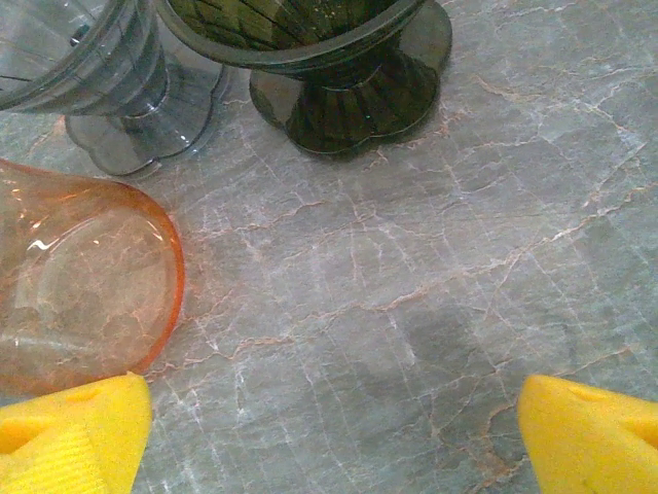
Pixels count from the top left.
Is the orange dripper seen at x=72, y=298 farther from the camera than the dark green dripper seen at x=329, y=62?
yep

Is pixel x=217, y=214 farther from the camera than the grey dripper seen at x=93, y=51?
yep

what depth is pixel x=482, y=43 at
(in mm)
187

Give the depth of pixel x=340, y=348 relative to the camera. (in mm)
173

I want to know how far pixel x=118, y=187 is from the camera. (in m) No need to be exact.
0.21

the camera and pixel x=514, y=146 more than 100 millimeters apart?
yep

